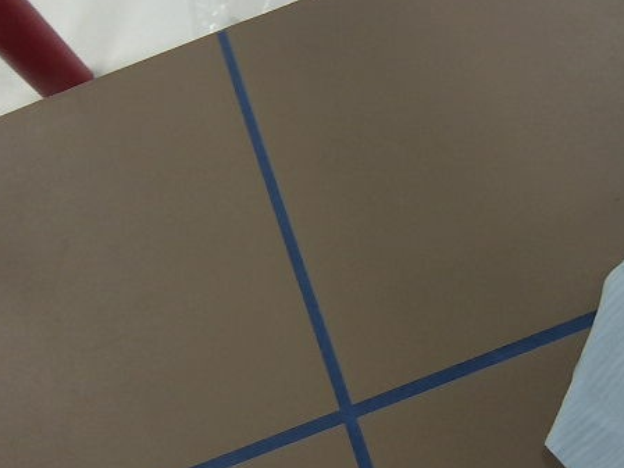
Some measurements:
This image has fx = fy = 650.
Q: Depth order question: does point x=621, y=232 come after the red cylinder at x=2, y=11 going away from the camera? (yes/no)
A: no
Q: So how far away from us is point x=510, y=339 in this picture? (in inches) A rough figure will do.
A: about 19 inches
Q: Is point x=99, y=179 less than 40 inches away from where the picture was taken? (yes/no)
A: yes
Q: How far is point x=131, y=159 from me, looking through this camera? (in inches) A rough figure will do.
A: about 25 inches
